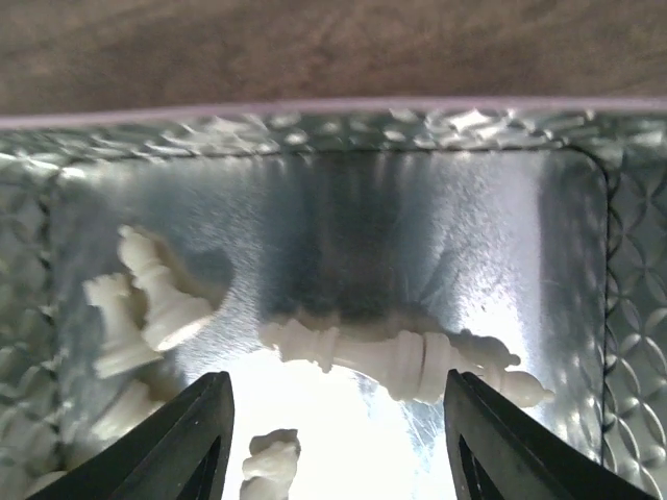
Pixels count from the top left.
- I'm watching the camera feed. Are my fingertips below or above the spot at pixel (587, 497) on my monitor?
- The fingertips appear above the spot at pixel (587, 497) in the picture.
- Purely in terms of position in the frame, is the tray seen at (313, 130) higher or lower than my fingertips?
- The tray seen at (313, 130) is higher in the frame.
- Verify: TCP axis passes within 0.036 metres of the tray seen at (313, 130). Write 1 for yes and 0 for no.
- 0
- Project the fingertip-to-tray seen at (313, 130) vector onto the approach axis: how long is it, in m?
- Estimated 0.026 metres.
